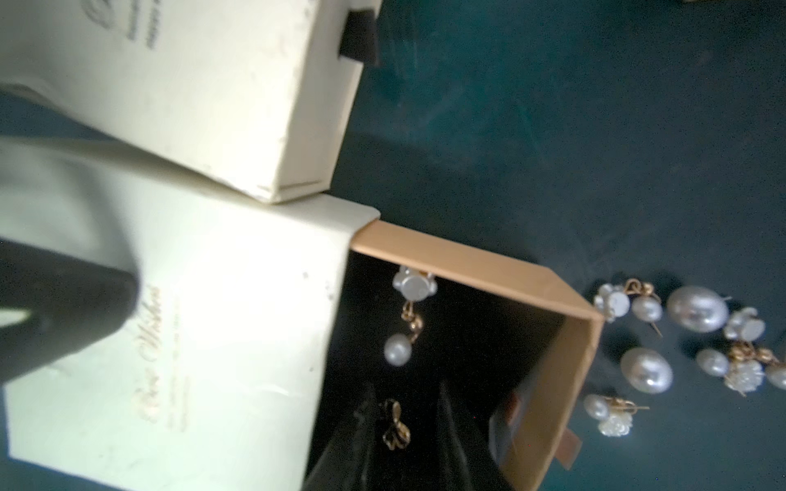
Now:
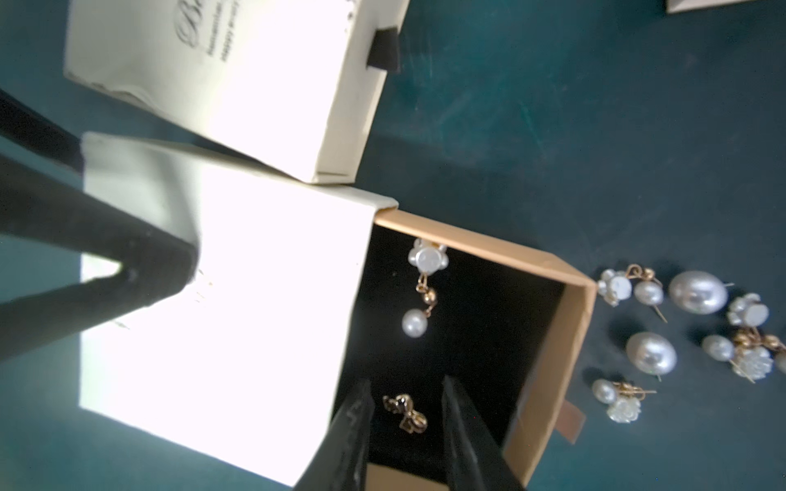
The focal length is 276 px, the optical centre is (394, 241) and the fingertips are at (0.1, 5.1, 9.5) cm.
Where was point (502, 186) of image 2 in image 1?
[496, 194]
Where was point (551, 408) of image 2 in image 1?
[550, 442]
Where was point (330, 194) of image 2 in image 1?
[295, 218]
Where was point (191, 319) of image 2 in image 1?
[139, 357]
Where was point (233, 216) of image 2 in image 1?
[179, 240]
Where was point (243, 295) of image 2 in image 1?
[198, 331]
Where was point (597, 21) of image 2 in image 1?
[606, 6]
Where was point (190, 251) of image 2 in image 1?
[128, 282]
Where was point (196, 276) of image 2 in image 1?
[139, 310]
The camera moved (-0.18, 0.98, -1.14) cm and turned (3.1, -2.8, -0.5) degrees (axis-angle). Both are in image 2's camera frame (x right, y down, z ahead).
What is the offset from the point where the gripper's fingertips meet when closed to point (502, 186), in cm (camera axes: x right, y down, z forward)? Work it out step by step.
In image 1: (496, 194)
Lens distortion: small
Without the rotation = (496, 194) rotated by (-3.1, 2.8, 0.5) degrees = (511, 209)
Disparity in y = 209 − 186 = 23 px
Pixels from centre = 209 − 241 = -32 px
Depth = (focal length × move down − pixels from centre × move ahead) / disparity = (276 × 0.98 − (-32) × (-1.14)) / 23 = (270.48 − 36.48) / 23 = 234 / 23 = 10.2 cm
Right of the camera = (x − centre x) × depth / focal length = (502 − 394) × 10.2 / 276 = 4.0 cm
Down from the camera = (y − centre y) × depth / focal length = (186 − 241) × 10.2 / 276 = -2.0 cm
Offset = (right, down, depth) − fingertips = (4.0, -2.0, 10.2) − (0.1, 5.1, 9.5) = (3.9, -7.1, 0.7) cm
Between the fingers? no
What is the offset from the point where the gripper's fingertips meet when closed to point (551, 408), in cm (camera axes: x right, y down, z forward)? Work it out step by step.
In image 1: (550, 442)
Lens distortion: small
Without the rotation = (550, 442) rotated by (-3.1, 2.8, 0.5) degrees = (574, 474)
Disparity in y = 474 − 408 = 66 px
Pixels from centre = 474 − 241 = 233 px
Depth = (focal length × move down − pixels from centre × move ahead) / disparity = (276 × 0.98 − 233 × (-1.14)) / 66 = (270.48 − (-265.62)) / 66 = 536.1 / 66 = 8.1 cm
Right of the camera ≈ 4.6 cm
Down from the camera ≈ 4.6 cm
Offset = (right, down, depth) − fingertips = (4.6, 4.6, 8.1) − (0.1, 5.1, 9.5) = (4.5, -0.5, -1.4) cm
Between the fingers? maybe
